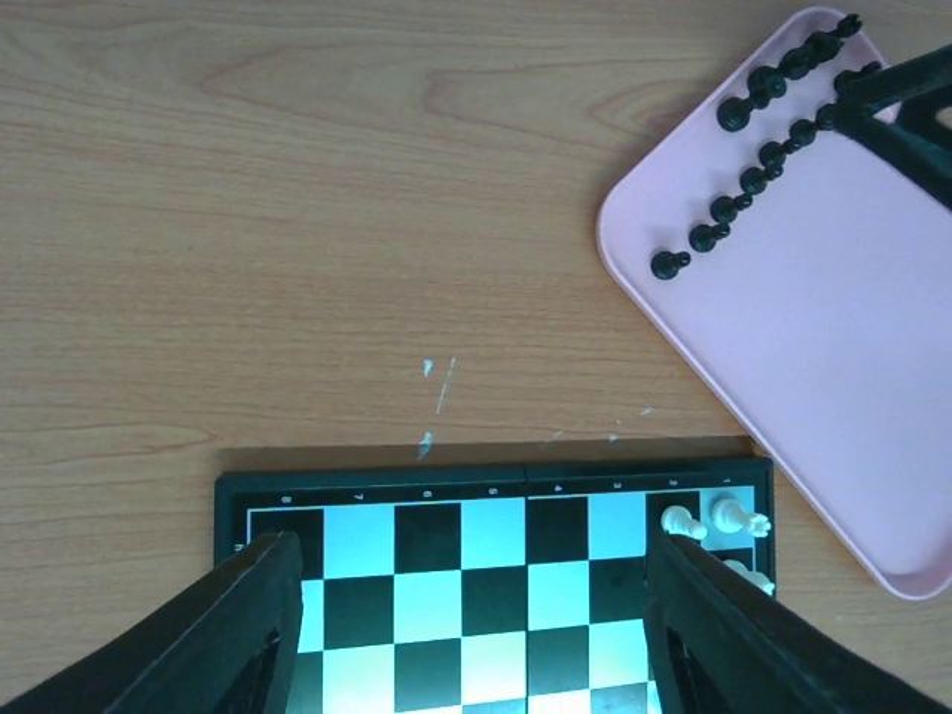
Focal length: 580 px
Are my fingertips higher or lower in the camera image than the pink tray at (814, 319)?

The fingertips are lower in the camera image.

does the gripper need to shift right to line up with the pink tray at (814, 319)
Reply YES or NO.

YES.

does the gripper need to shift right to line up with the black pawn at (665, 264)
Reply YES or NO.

YES.

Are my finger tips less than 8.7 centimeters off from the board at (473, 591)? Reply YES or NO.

NO.

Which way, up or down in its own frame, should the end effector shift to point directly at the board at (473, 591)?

In gripper coordinates, the vertical direction toward the board at (473, 591) is down.

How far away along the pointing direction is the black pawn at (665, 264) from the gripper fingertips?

0.234 meters from the fingertips.

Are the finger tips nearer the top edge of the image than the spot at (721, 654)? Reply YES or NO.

YES.

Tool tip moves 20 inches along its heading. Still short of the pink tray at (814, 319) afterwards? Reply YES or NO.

NO.

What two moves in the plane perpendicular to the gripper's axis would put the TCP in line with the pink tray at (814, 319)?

Shift 0.200 meters to the right and 0.050 meters down.

